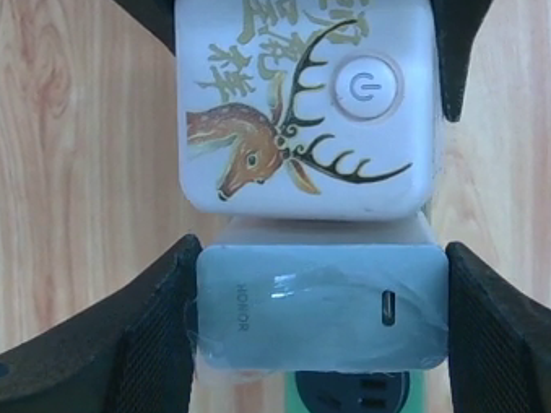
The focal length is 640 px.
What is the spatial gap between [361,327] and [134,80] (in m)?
0.221

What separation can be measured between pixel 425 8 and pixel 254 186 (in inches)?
1.99

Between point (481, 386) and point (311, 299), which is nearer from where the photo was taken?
point (481, 386)

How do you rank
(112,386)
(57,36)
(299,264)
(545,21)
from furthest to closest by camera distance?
(57,36)
(545,21)
(299,264)
(112,386)

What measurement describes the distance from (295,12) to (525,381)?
0.082 metres

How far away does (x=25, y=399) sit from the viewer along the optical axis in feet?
0.220

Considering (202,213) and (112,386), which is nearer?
(112,386)

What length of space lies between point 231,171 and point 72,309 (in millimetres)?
215

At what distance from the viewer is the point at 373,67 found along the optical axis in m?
0.124

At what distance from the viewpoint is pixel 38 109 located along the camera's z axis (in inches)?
12.69

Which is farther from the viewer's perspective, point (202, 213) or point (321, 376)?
point (202, 213)

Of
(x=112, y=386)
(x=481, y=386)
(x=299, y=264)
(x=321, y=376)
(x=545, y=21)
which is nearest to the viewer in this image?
(x=112, y=386)

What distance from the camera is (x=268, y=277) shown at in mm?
129

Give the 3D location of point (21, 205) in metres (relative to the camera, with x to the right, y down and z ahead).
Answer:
(-0.125, -0.001, 0.326)

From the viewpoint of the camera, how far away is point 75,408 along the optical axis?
7.3cm

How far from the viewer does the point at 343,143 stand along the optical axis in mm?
129

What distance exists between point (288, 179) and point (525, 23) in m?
0.201

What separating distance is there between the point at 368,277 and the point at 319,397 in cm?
8.4

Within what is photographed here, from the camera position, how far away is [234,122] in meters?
0.135

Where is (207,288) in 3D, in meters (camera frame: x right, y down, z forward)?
(-0.013, 0.016, 0.131)

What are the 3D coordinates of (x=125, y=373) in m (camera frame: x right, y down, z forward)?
(-0.020, 0.023, 0.090)

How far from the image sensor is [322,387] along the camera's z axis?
0.197m

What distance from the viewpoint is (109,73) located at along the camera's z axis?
1.035 ft
